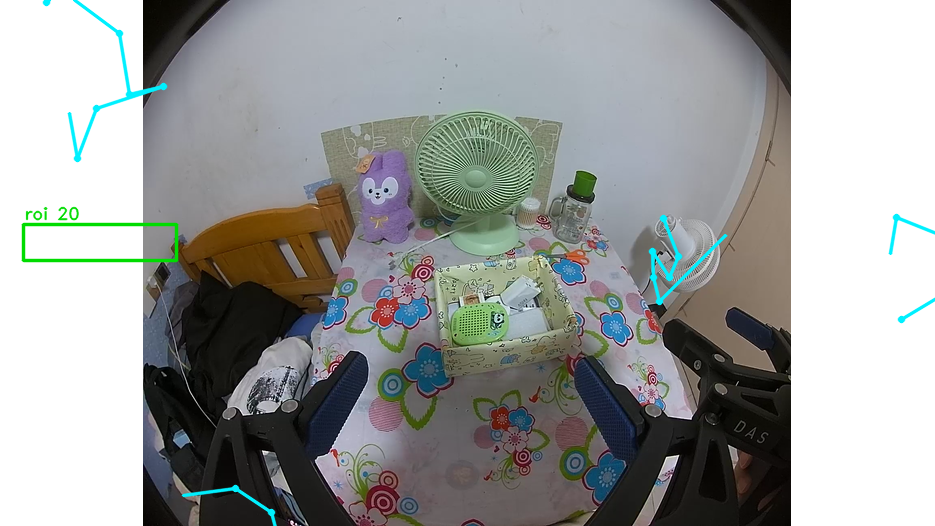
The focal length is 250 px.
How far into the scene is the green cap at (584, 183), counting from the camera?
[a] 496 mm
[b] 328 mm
[a] 496 mm
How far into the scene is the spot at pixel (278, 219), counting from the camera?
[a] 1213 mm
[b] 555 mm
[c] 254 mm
[b] 555 mm
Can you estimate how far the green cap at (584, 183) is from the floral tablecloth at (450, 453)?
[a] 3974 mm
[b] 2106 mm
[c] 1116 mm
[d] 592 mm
[d] 592 mm
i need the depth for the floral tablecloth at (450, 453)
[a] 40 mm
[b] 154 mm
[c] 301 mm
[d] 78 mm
[c] 301 mm
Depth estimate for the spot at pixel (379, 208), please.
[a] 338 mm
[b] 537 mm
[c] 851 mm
[b] 537 mm
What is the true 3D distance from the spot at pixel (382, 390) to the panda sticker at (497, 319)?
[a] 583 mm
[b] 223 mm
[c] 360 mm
[b] 223 mm
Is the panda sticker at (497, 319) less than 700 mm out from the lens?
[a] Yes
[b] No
[a] Yes
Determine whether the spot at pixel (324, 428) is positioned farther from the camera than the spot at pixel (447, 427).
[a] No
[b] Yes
[a] No
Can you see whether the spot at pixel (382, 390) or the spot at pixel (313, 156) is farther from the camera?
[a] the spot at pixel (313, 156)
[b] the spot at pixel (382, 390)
[a] the spot at pixel (313, 156)
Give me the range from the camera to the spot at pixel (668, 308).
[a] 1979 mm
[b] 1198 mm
[b] 1198 mm
